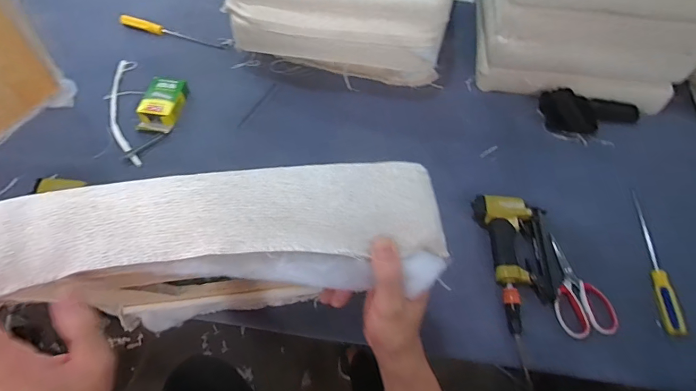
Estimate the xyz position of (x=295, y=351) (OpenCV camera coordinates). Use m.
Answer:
(-0.182, 0.537, 1.421)

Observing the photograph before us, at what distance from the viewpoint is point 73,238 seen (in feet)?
1.081

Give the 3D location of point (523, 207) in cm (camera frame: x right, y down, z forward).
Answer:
(33.3, 2.3, 78.6)

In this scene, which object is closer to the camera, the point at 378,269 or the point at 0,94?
the point at 378,269

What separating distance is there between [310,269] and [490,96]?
823 mm

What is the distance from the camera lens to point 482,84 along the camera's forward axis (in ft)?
3.350

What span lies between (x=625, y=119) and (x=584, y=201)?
0.862 feet

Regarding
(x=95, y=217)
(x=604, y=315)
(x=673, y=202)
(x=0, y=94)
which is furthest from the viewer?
(x=673, y=202)

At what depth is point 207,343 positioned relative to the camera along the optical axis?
143.1 centimetres

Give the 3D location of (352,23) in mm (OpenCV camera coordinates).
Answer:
(10, -364, 874)

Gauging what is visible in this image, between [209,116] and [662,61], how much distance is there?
101.9 cm

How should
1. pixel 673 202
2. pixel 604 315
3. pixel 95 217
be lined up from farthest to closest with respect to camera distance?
pixel 673 202 > pixel 604 315 > pixel 95 217

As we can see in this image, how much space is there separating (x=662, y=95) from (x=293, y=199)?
1.045m

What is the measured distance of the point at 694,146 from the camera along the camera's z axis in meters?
0.957

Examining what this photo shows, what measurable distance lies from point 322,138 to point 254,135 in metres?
0.153

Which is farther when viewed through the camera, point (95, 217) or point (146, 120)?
point (146, 120)

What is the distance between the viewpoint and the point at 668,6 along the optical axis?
0.851 metres

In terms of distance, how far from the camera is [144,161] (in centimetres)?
88.2

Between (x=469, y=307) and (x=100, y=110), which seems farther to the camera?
(x=100, y=110)

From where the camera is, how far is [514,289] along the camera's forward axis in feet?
2.357

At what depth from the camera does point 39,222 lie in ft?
1.104

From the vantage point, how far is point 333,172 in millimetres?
365

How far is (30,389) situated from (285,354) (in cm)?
120.8
